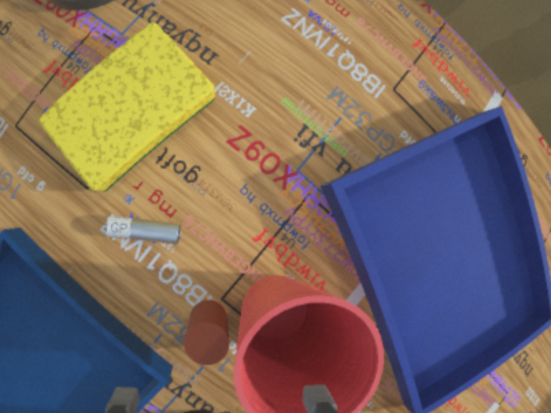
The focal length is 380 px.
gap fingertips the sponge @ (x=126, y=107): 18 cm
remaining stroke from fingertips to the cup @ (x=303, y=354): 9 cm
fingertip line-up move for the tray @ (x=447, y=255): right by 18 cm / up by 4 cm
